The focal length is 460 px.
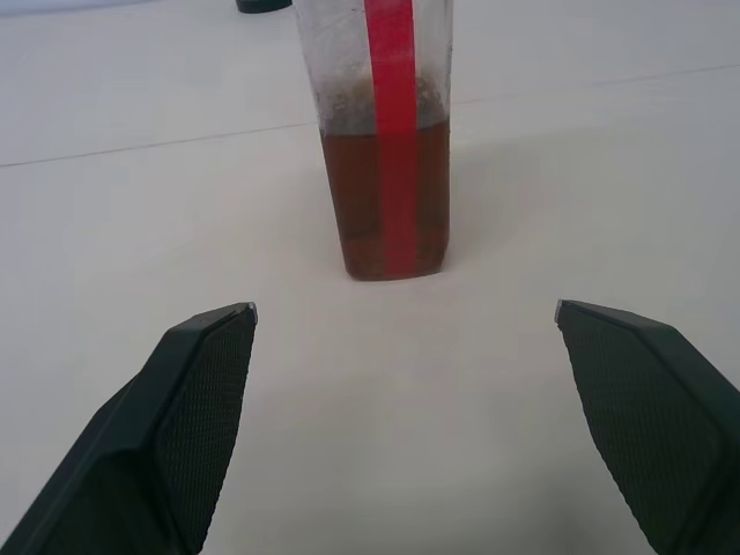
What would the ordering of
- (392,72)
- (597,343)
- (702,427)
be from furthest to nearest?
(392,72) → (597,343) → (702,427)

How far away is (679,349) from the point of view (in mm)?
71

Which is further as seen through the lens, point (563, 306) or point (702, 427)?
point (563, 306)

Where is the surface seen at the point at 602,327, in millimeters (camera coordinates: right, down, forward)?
(43, 9, 84)

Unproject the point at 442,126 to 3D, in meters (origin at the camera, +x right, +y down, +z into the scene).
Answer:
(0.024, -0.052, 0.155)

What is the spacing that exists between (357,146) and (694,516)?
129mm

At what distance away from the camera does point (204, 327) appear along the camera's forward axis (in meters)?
0.076

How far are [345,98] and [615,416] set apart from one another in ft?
0.381

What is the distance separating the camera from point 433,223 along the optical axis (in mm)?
172

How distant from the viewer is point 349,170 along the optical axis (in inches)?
6.23

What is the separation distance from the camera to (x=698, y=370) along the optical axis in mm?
67

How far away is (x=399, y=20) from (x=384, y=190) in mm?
54

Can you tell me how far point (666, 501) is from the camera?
0.220 ft

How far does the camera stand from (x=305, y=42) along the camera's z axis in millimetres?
136

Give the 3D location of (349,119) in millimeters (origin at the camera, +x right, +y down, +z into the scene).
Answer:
(-7, -52, 149)

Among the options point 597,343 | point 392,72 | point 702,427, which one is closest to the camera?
point 702,427

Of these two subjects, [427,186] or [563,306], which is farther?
[427,186]

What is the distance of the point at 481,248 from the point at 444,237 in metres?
0.029

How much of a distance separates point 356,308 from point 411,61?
3.60 inches

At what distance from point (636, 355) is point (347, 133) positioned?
11.1 centimetres

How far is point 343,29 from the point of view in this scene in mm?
132

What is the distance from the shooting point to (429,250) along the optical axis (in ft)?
0.583
